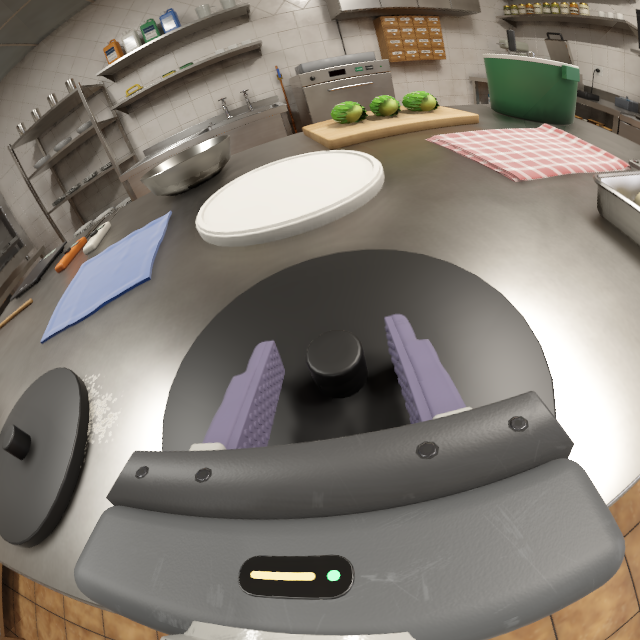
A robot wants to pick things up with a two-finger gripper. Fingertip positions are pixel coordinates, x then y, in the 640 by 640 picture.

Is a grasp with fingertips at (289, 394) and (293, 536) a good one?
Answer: No

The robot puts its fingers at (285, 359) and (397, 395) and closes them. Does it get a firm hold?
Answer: Yes

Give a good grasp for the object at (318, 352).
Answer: [[293, 386], [385, 355]]

